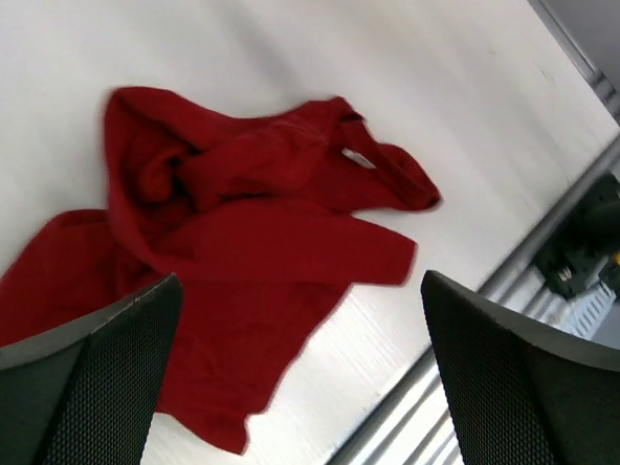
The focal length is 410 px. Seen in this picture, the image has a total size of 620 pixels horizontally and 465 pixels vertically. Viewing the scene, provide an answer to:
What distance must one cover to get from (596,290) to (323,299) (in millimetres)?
368

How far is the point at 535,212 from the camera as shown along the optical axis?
0.50m

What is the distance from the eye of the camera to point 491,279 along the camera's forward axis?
455mm

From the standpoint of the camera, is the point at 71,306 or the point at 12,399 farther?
the point at 71,306

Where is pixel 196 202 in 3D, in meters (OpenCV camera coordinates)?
(-0.090, -0.024, 0.323)

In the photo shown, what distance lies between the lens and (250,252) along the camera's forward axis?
0.32 m

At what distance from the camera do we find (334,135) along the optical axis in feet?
1.31

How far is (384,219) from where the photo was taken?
1.380 feet

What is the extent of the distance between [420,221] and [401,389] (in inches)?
6.70

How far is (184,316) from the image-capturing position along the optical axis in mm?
322

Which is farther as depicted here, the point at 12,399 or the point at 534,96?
the point at 534,96

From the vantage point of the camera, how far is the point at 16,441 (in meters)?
0.07

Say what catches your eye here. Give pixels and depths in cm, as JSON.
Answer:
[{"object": "red t-shirt", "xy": [249, 238], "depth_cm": 32.1}]

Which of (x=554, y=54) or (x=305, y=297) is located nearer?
(x=305, y=297)

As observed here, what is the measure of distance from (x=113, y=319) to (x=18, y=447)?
3.5cm

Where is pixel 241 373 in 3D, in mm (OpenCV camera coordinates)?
(-55, 113, 329)

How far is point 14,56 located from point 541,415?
16.53 inches

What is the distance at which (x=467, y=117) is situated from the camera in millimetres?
496
